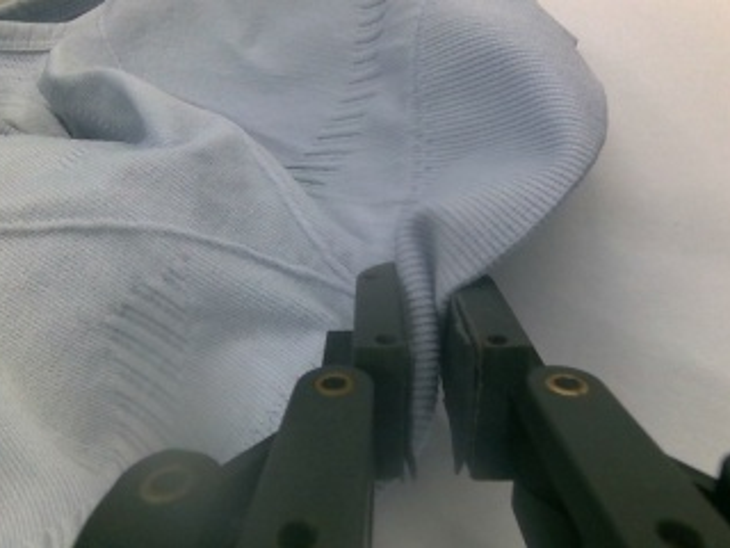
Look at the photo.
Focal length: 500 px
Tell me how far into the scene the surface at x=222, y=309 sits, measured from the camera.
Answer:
around 137 millimetres
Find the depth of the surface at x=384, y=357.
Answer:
around 79 millimetres
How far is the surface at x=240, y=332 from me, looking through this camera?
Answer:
around 138 millimetres
